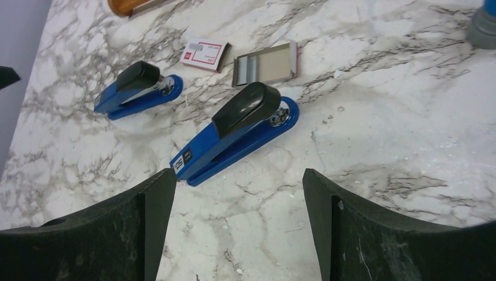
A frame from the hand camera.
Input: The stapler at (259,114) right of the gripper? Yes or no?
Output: Yes
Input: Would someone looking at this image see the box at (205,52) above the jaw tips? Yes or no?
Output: Yes.
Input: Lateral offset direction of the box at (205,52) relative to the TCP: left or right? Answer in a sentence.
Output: The answer is left.
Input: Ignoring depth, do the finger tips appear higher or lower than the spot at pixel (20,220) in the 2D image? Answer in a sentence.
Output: In the 2D image, the finger tips appear higher than the spot at pixel (20,220).
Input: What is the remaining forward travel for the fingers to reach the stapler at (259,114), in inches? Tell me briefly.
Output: Something like 3 inches.
